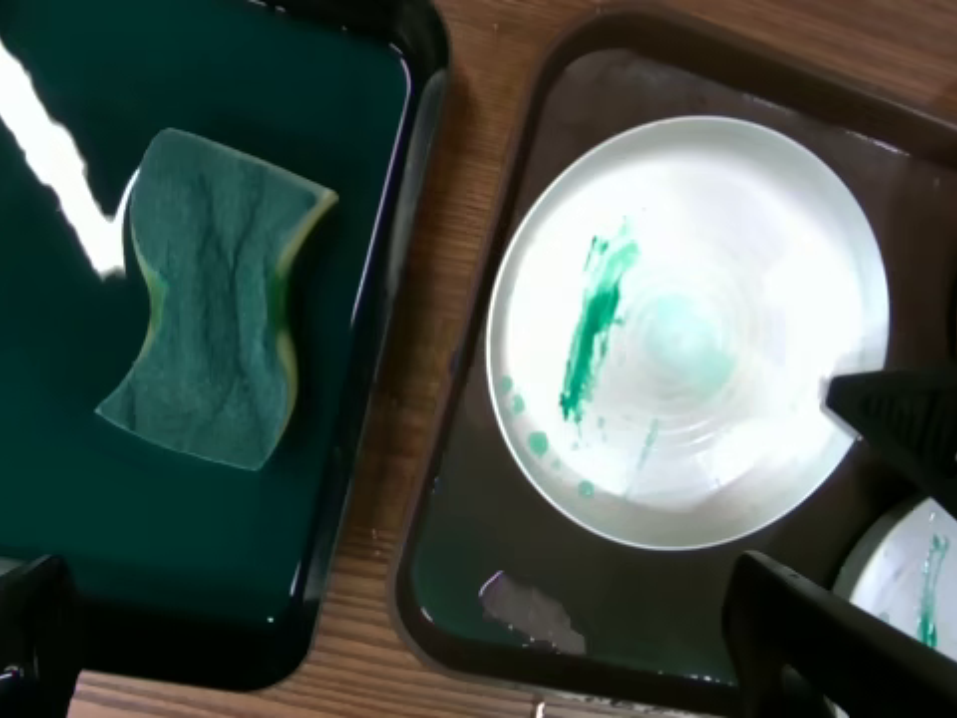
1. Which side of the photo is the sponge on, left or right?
left
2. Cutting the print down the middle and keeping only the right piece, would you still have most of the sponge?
no
